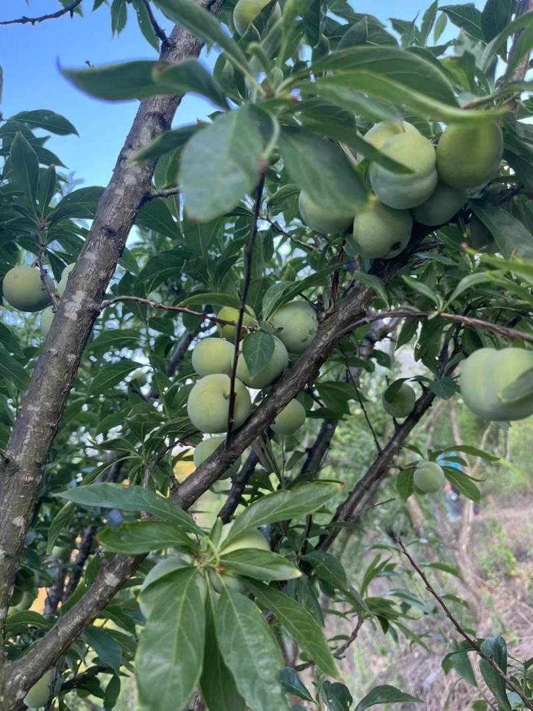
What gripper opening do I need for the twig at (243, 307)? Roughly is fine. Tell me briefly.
roughly 3 mm

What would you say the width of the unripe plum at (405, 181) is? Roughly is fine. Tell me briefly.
41 mm wide.

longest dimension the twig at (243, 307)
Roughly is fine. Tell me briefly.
140 mm, roughly.

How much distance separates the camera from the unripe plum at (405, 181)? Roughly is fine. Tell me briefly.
Approximately 398 mm.

